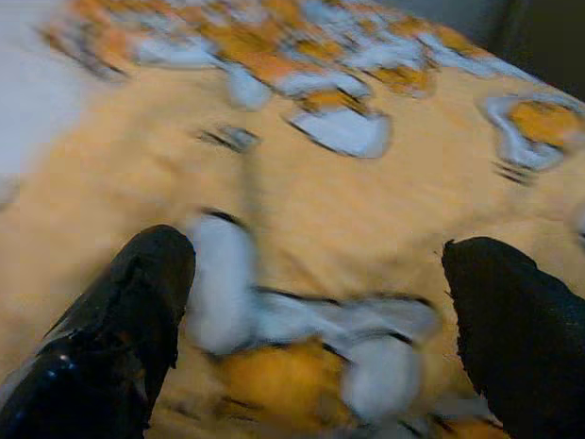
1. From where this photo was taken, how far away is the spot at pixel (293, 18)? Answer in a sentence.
Measured from the camera, the spot at pixel (293, 18) is 0.841 metres away.
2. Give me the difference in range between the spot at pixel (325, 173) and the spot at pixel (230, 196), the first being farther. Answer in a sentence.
The distance from the camera to the spot at pixel (325, 173) exceeds that to the spot at pixel (230, 196) by 0.093 metres.
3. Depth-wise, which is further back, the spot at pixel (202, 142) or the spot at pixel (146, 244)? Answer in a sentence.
Ranking the spot at pixel (202, 142) and the spot at pixel (146, 244) by depth, the farther comes out as the spot at pixel (202, 142).
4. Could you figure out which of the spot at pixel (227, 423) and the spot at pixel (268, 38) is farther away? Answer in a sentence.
Between the spot at pixel (227, 423) and the spot at pixel (268, 38), the object deeper in the scene is the spot at pixel (268, 38).
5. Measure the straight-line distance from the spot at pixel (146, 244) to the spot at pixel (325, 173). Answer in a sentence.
Measured in 3D, the distance from the spot at pixel (146, 244) to the spot at pixel (325, 173) is 0.330 metres.
